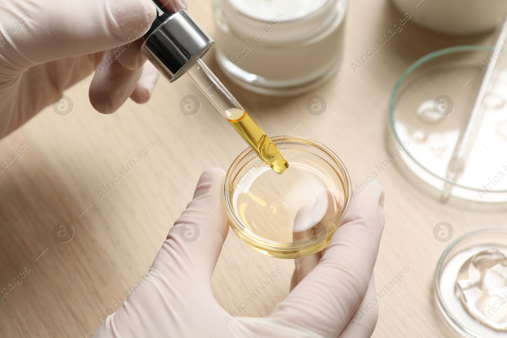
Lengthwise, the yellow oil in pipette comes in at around 25 mm.
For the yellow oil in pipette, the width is 6 mm.
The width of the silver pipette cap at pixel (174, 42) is 18 mm.
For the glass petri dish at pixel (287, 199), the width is 39 mm.
